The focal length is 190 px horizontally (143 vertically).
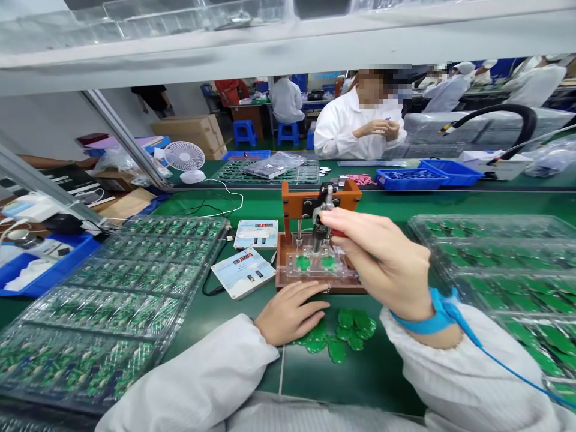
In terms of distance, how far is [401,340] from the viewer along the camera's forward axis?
0.198 metres

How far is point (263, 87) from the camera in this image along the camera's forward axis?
326.1 centimetres

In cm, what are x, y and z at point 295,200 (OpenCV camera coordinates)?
(1.1, -3.2, 30.1)

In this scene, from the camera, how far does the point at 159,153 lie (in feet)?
3.148

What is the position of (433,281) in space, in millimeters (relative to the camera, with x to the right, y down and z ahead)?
(339, 204, 464)

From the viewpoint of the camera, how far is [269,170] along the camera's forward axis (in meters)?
0.845

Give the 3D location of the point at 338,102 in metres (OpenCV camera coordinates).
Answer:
(0.235, -0.710, 0.903)

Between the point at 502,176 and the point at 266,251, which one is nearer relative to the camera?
the point at 266,251

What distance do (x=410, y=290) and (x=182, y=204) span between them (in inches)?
41.07

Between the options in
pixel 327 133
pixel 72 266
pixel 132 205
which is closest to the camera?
pixel 72 266

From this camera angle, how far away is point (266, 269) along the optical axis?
433mm

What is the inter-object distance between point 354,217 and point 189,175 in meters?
0.877

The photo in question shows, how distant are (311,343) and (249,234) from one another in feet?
1.091

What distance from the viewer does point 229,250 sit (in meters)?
0.526

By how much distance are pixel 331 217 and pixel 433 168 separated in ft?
2.939

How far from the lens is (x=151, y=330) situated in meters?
0.349

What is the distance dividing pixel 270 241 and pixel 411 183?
0.591 m

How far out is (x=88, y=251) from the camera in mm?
494

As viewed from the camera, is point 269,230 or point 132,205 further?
point 132,205

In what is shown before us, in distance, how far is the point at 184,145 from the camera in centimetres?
73.9

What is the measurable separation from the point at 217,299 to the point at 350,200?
39.5 cm

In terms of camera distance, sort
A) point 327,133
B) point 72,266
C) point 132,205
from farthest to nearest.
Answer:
point 327,133
point 132,205
point 72,266
